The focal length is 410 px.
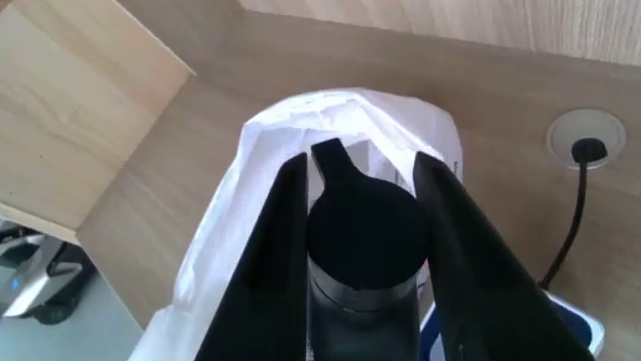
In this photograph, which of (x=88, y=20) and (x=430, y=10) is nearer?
(x=430, y=10)

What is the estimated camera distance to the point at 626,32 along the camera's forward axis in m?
0.314

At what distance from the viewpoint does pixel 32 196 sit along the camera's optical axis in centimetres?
59.2

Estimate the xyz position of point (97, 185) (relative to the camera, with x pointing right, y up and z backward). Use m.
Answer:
(-0.355, -0.008, -0.646)

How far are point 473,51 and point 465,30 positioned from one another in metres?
0.023

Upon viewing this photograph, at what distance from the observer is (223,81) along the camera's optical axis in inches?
25.22

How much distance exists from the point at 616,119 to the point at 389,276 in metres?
0.327

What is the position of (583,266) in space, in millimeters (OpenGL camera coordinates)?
(192, -63, -290)

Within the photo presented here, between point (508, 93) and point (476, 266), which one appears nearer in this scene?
point (476, 266)

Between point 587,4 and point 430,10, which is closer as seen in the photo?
point 587,4

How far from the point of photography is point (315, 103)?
1.084 ft

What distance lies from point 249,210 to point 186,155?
0.817 feet

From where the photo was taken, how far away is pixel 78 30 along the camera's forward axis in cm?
55.5

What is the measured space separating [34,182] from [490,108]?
61.5cm

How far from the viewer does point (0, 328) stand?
1.745 meters

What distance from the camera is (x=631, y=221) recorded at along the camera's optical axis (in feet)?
0.942

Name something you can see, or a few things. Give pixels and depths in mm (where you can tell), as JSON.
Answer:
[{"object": "round port", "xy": [587, 140], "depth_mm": 328}, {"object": "container", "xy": [363, 253], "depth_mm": 98}, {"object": "scanner", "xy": [575, 331]}, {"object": "black cable", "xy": [569, 236]}, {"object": "white bag", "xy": [241, 227], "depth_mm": 387}]

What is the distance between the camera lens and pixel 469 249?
84 mm
